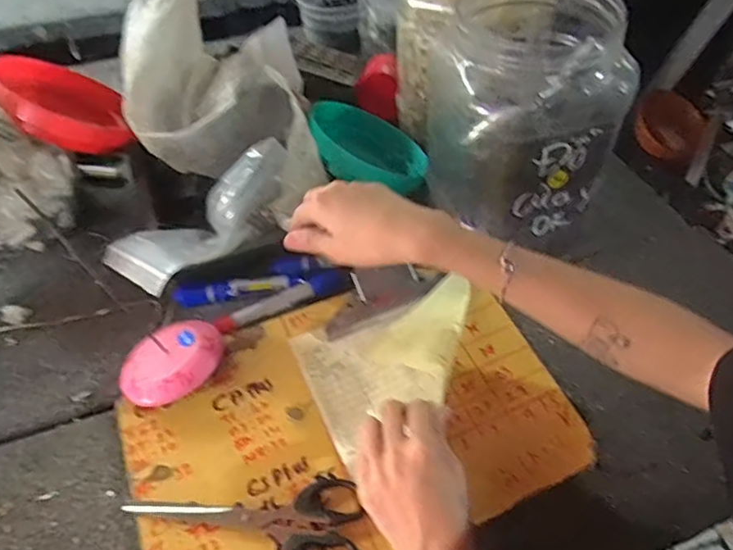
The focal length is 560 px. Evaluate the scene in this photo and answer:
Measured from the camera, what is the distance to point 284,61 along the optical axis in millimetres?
596

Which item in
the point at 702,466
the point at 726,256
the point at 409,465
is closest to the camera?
the point at 409,465

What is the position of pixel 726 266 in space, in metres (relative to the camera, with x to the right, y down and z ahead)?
(0.354, -0.008, 0.533)

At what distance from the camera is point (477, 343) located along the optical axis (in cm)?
49.9

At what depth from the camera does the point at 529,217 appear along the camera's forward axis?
51.2 cm

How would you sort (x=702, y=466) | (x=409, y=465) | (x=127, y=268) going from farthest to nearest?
(x=127, y=268), (x=702, y=466), (x=409, y=465)

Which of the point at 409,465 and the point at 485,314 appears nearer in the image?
the point at 409,465

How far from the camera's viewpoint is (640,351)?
0.38 meters

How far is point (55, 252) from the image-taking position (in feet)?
1.99

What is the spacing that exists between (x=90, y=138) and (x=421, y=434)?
433 mm

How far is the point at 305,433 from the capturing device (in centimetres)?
45.5

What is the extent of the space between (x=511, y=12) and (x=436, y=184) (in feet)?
0.57

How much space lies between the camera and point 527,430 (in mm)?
443

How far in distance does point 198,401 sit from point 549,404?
11.49 inches

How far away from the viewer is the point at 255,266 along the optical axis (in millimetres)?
556

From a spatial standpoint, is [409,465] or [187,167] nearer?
[409,465]

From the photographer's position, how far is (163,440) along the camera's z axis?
17.87 inches

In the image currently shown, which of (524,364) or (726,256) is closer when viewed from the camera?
(524,364)

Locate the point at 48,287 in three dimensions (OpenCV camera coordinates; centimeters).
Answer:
(-31.0, 1.3, 57.6)

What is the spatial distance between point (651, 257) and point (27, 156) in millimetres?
621

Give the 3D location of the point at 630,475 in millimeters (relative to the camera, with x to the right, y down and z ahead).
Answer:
(204, 155, 420)

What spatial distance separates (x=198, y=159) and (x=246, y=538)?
34.5cm

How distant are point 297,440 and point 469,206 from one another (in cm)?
25.3
